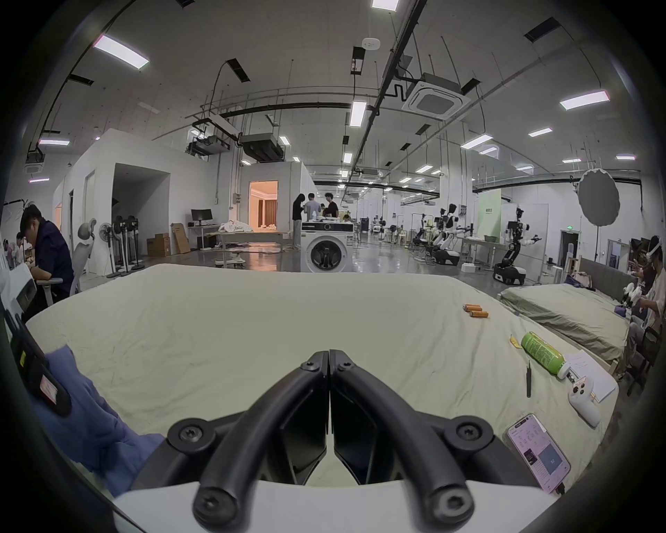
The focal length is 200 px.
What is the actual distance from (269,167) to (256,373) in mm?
7576

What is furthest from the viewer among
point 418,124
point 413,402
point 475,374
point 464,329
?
point 418,124

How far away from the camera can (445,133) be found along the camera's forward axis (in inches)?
214.85

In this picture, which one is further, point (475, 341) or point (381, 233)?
point (381, 233)

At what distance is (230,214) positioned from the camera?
617.3 centimetres

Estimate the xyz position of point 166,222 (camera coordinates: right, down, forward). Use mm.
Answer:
(-4651, -1242, 4136)

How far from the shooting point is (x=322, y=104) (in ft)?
11.949

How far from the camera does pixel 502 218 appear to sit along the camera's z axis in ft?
12.120

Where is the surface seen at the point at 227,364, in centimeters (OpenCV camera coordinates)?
(-21.7, 20.0, 33.5)

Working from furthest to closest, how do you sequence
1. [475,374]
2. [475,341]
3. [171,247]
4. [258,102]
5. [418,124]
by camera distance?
[418,124]
[258,102]
[171,247]
[475,341]
[475,374]

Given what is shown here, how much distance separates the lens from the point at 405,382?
31.4 centimetres

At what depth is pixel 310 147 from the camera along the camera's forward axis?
26.259 ft

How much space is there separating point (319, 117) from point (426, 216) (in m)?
5.980

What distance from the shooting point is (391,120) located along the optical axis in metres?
6.210

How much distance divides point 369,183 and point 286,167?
3.459 m

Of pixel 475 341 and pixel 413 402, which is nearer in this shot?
pixel 413 402

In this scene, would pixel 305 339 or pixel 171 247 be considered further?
pixel 171 247

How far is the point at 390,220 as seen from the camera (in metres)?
7.642

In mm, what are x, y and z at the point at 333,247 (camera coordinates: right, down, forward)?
(1, -227, 2249)

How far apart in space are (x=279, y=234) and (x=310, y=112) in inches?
268.67

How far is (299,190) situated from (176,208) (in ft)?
13.725

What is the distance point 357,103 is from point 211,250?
5.526 metres

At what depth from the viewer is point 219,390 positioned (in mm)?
266
